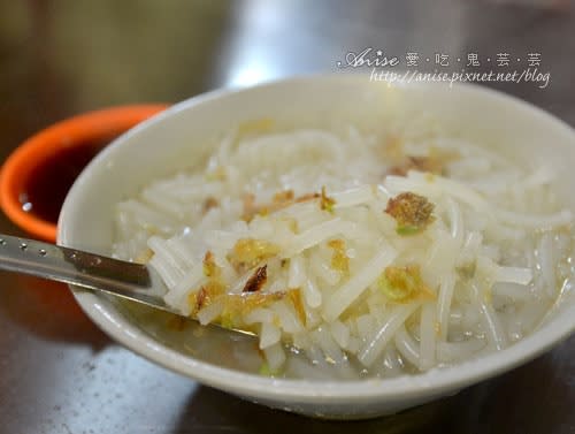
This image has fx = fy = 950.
What is the depth value of the white rice noodle near [358, 282] in millimetres?
Answer: 240
what depth is the crispy fried garlic bit near [404, 284] at
I need it in millimetres.
Answer: 238
Ranking the surface at [307, 269] and the surface at [382, 168] by distance from the camera, which comes out farther?
Answer: surface at [382, 168]
Depth reading at the surface at [45, 304] in millimetres?
Answer: 308
